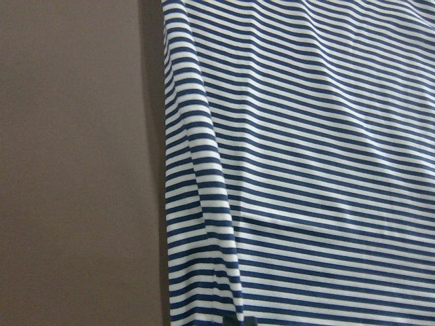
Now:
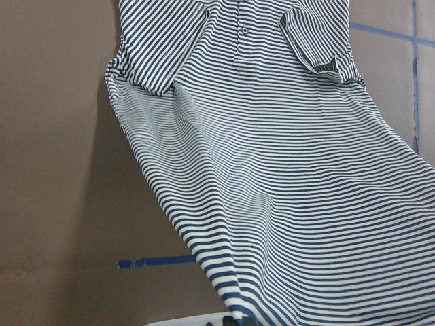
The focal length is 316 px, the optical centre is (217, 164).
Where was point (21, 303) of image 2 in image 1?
out of view
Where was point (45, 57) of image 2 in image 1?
out of view
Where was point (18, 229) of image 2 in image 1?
out of view
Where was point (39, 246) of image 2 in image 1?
out of view
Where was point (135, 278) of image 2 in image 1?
out of view
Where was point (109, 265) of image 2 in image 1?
out of view
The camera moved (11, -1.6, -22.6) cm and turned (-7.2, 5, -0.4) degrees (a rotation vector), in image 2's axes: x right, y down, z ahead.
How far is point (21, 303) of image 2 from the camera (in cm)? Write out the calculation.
Same point in image 1: out of view, so can't triangulate
Depth ~ 37.6 cm
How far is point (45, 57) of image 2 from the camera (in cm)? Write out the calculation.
Same point in image 1: out of view, so can't triangulate
Depth ~ 39.4 cm
